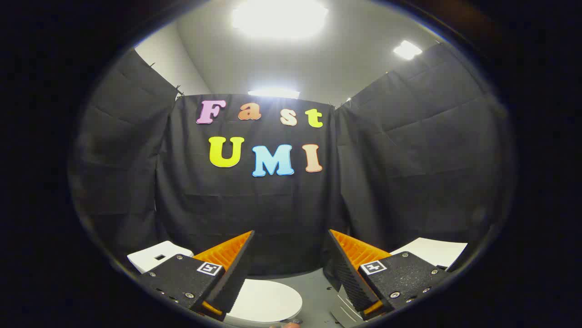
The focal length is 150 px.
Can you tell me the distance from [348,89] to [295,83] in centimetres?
118.3

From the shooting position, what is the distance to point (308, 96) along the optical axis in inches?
125.63

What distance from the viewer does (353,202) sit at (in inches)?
40.48

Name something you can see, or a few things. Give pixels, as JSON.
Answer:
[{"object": "white flat panel", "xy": [434, 251]}, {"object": "white toilet lid", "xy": [266, 300]}]

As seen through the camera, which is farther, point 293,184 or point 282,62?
point 282,62

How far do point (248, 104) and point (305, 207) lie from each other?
136.6cm

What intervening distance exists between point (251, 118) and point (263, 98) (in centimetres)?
36.9

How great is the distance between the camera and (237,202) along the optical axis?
3.700 feet

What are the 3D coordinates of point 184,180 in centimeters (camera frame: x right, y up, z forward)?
(-96.2, -9.9, 103.3)

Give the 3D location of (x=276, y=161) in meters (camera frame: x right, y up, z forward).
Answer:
(-0.174, 0.089, 1.317)

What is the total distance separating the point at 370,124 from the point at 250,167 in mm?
1090

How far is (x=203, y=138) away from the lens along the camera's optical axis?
3.934 ft

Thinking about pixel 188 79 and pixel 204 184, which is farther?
pixel 188 79

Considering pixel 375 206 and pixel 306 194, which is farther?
pixel 306 194

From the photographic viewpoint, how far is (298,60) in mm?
2039

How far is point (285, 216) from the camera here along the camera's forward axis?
1174 mm

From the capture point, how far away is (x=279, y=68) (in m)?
2.267

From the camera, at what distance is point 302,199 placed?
124.4 centimetres
